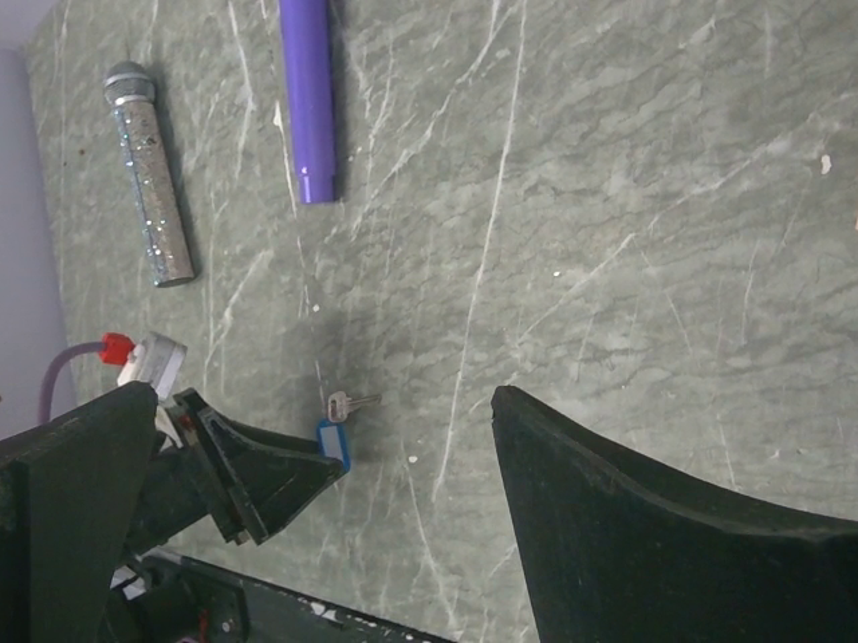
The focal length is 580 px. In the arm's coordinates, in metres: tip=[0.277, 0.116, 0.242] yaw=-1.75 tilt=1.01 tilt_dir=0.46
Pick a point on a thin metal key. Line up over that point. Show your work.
Thin metal key: at (342, 405)
Where the gripper would land: (631, 315)
Offset right in the image ≈ -0.212 m
Offset up in the image ≈ -0.088 m
Image right, in the arm's axes = (cos(yaw), sin(yaw)) = (cos(-1.75), sin(-1.75)) = (-0.178, -0.984)
Image up, in the arm's axes = (-sin(yaw), cos(yaw)) = (0.984, -0.178)
Move = offset right · image right + offset up · image up = -0.212 · (-0.178, -0.984) + (-0.088) · (0.984, -0.178) = (-0.049, 0.224) m
Goal = tip + move = (0.277, 0.116) + (-0.049, 0.224) = (0.228, 0.340) m
Distance to move = √((-0.049)² + 0.224²) = 0.229 m
Lined up to begin with (within 0.02 m)? 0.229 ≥ 0.02, so no
